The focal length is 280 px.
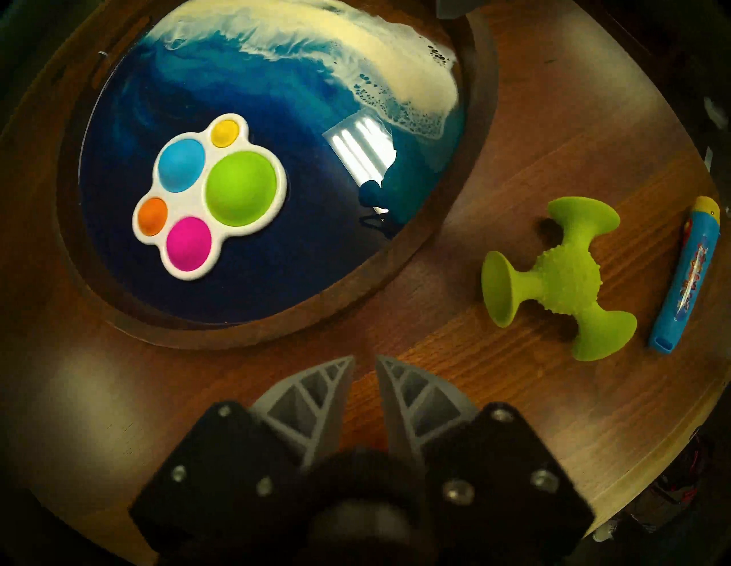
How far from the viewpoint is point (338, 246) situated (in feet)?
0.671

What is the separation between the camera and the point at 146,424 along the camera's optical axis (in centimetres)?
22.4

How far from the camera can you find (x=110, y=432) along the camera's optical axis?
228 millimetres

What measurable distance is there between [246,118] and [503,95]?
0.220 metres

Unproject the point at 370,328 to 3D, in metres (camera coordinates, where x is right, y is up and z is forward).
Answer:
(0.005, -0.034, 0.212)

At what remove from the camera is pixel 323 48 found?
8.45 inches

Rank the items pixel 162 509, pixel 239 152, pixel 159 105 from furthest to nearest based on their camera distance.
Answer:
1. pixel 159 105
2. pixel 239 152
3. pixel 162 509

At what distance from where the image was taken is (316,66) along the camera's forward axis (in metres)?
0.214

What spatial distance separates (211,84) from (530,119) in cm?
28.5

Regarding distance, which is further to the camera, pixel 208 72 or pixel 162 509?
pixel 208 72

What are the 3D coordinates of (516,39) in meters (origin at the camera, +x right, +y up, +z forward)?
(0.145, 0.235, 0.215)

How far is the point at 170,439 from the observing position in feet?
0.726

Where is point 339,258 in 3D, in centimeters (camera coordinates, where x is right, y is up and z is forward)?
(-1.8, 1.9, 20.4)

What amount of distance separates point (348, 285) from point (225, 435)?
108 mm

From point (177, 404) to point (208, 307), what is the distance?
10.0 centimetres

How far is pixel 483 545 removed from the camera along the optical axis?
0.041 meters

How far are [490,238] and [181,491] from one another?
8.83 inches

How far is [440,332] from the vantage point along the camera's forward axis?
208 mm

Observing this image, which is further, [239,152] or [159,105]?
[159,105]

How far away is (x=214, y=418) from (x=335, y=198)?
170mm

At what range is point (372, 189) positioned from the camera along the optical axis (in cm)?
20.5

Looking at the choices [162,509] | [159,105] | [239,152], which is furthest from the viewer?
[159,105]

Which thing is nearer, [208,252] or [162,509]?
[162,509]
